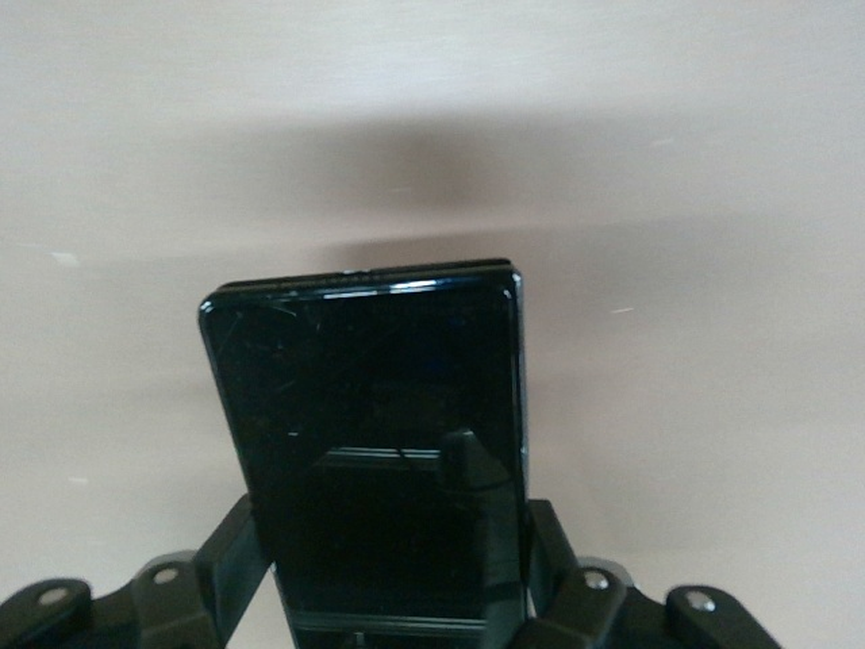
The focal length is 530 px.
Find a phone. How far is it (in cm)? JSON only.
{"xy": [371, 384], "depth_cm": 11.7}
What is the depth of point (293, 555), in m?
0.14
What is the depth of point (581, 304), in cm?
19.8
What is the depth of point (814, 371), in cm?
20.7
